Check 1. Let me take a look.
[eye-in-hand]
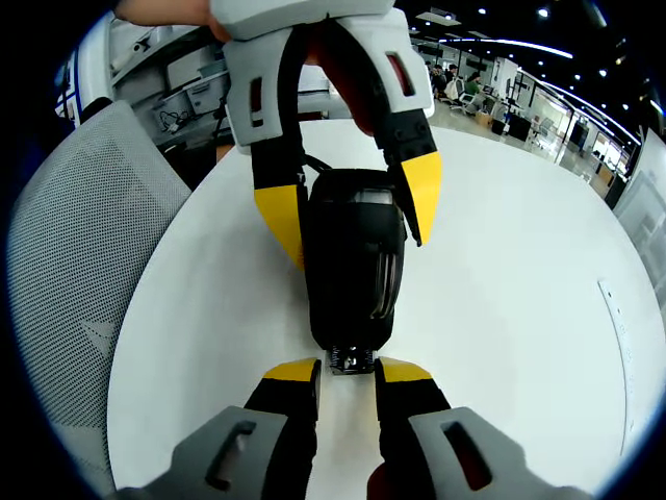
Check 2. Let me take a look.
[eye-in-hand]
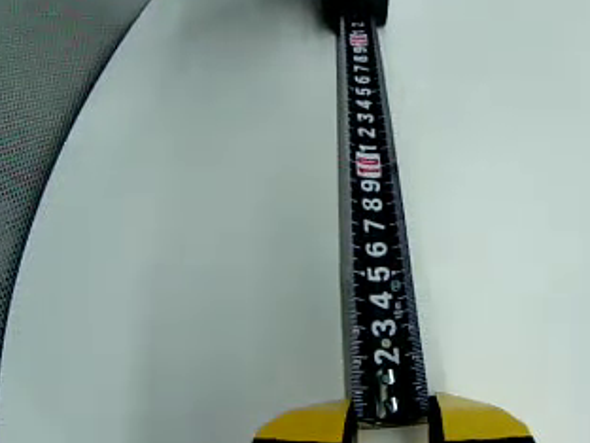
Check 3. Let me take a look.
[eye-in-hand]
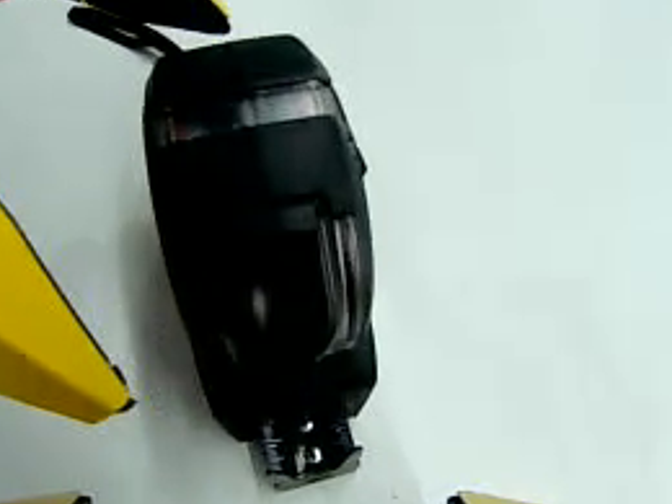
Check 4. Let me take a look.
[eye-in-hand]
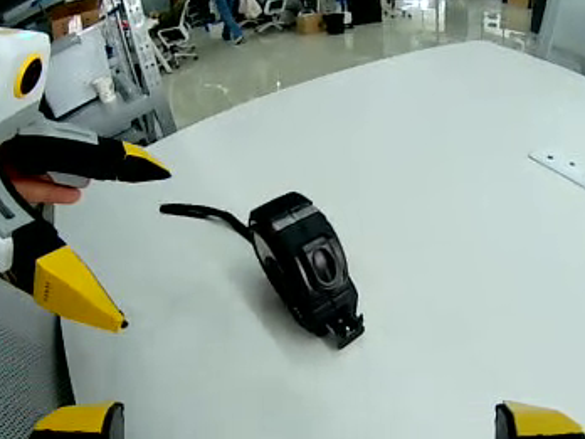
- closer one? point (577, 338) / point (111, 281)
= point (577, 338)
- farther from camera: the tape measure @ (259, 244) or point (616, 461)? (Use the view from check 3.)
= point (616, 461)
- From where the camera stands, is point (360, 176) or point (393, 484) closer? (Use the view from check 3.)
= point (360, 176)
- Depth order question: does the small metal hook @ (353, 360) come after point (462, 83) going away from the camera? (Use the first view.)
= no
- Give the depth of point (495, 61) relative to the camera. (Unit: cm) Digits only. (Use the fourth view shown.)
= 72.4
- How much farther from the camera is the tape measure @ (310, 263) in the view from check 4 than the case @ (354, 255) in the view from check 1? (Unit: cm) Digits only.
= 14.3
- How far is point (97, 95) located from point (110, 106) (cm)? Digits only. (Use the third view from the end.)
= 3.3
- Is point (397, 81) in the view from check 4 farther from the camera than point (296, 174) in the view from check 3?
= yes
